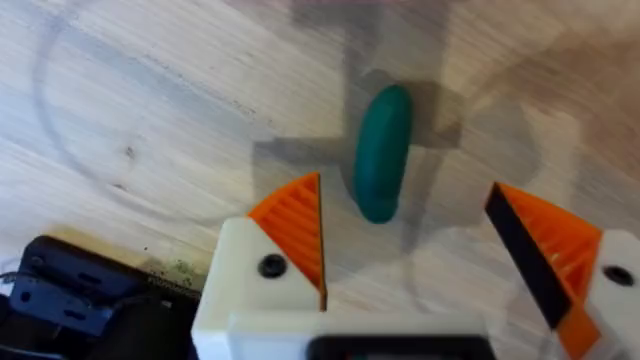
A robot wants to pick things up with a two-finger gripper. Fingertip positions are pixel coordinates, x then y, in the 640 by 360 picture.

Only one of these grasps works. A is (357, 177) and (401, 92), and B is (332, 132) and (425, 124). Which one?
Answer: B

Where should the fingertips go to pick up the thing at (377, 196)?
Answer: [[335, 152], [415, 155]]

